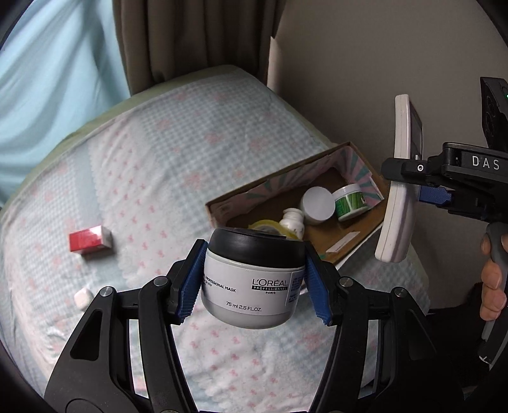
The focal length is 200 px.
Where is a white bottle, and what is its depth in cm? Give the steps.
Position in the image: (291, 220)
Edge pixels: (283, 211), (304, 228)
Size in pixels = √((304 − 283)² + (228 − 211)²) = 27 px
Real size ≈ 5.0 cm
Distance from the camera = focal length × real size / size in pixels = 200 × 5.0 / 27 = 37.0 cm
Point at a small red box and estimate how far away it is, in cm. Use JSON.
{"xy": [96, 238], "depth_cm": 28.9}
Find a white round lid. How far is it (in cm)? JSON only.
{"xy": [318, 202], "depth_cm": 36.4}
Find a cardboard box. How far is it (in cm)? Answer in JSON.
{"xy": [341, 165], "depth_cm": 42.0}
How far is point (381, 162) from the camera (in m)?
0.548
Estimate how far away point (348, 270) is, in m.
0.349
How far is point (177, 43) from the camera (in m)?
0.490
